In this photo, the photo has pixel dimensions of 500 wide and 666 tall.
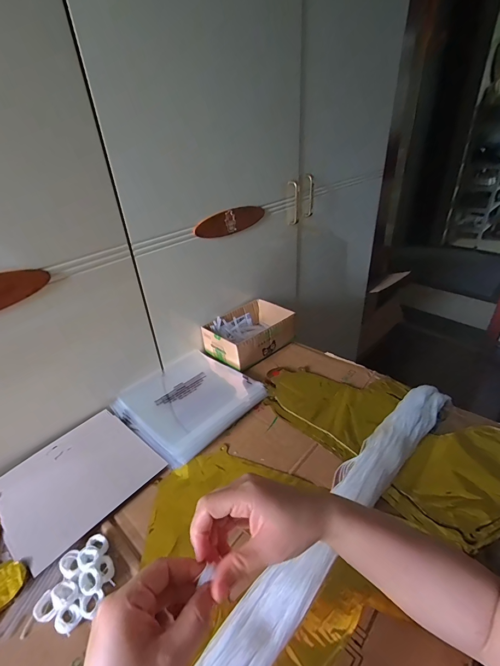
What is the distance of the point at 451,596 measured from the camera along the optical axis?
0.292 metres

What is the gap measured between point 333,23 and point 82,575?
124.9 centimetres

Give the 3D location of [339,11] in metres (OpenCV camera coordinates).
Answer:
(0.222, -0.793, 0.797)

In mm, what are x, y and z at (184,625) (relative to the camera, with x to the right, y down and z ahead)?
(-41, 182, 201)

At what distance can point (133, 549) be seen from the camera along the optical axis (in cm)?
40.7

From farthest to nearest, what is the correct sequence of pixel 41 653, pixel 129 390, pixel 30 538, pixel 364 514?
pixel 129 390
pixel 30 538
pixel 41 653
pixel 364 514

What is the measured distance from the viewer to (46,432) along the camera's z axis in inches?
23.15

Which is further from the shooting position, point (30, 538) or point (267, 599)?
point (30, 538)

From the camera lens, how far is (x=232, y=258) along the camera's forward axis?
80.9 cm

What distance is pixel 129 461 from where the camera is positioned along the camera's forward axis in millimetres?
509

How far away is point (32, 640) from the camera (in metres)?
0.337

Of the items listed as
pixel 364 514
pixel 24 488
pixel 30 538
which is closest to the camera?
pixel 364 514

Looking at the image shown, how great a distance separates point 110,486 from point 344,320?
1153 millimetres

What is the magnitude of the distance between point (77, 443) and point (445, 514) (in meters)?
0.565

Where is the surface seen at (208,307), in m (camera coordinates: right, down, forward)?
(-0.107, -0.065, 0.826)

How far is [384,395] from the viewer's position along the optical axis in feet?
2.010

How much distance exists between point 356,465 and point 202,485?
22.5 cm

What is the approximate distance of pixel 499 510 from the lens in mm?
434

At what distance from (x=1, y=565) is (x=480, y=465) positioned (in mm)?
667

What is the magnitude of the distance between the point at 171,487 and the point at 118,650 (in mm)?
294

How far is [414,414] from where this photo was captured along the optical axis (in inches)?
21.52

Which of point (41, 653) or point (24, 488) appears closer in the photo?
point (41, 653)

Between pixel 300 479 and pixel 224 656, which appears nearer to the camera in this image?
pixel 224 656
